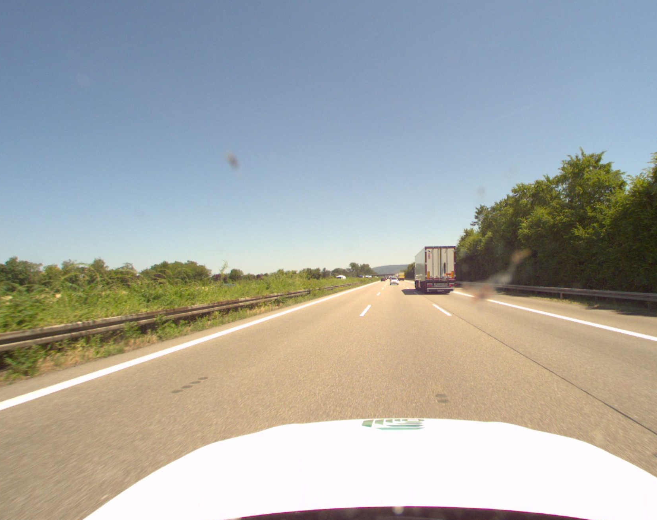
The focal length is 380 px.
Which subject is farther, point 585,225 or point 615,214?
point 585,225

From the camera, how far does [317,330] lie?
11.1m

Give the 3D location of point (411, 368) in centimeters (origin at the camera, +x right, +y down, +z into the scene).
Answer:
(139, 177, 611)

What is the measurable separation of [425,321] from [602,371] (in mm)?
7345

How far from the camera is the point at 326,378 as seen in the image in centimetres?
599

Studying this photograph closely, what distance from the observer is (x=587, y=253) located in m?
21.7

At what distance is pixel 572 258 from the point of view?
2370 cm

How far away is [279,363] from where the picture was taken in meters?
6.95

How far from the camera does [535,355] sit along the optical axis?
665 centimetres

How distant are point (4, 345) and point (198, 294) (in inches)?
245

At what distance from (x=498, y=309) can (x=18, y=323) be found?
15842 mm

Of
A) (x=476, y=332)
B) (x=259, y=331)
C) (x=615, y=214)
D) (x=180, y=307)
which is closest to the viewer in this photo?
(x=476, y=332)

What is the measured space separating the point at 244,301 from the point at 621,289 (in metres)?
18.8

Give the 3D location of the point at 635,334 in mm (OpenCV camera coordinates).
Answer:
(7767, 1858, 8571)

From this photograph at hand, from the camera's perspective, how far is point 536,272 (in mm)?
29968

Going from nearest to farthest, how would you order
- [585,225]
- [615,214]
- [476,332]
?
[476,332]
[615,214]
[585,225]

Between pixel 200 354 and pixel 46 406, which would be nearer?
pixel 46 406

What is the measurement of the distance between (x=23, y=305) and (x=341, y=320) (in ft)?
27.8

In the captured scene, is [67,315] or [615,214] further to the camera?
[615,214]

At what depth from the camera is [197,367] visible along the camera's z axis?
7075 mm

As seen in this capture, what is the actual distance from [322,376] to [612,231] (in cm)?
2047

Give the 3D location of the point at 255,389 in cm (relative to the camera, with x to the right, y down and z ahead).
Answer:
(-96, 177, 547)

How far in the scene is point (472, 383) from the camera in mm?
5079
